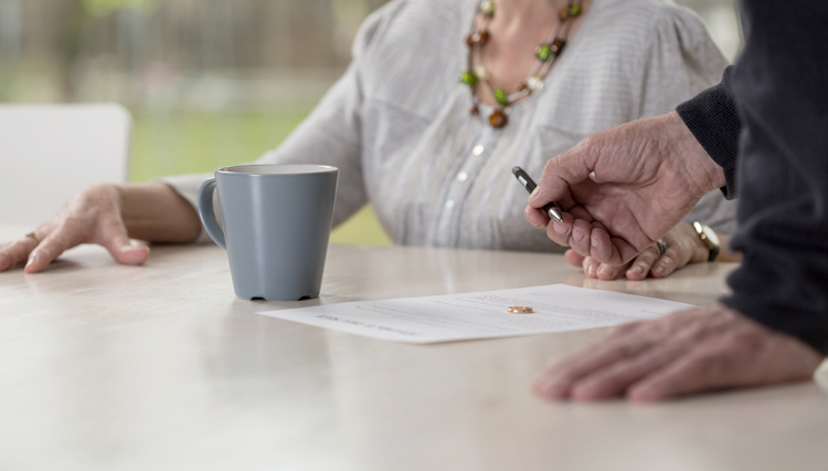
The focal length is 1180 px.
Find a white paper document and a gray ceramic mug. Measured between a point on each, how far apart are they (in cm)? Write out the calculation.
White paper document: pixel (480, 314), depth ~ 85.6 cm
Gray ceramic mug: pixel (272, 227), depth ~ 90.6 cm
Gap across the image ~ 16.9 cm
Depth gap = 90.6 - 85.6 = 5.0 cm
Total distance = sqrt(gap across the image**2 + depth gap**2) = sqrt(16.9**2 + 5.0**2) = 17.6 cm
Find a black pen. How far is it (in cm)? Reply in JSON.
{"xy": [531, 187], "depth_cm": 101.1}
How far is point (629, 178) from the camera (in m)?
0.979
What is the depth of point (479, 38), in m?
1.448
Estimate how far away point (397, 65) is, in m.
1.477
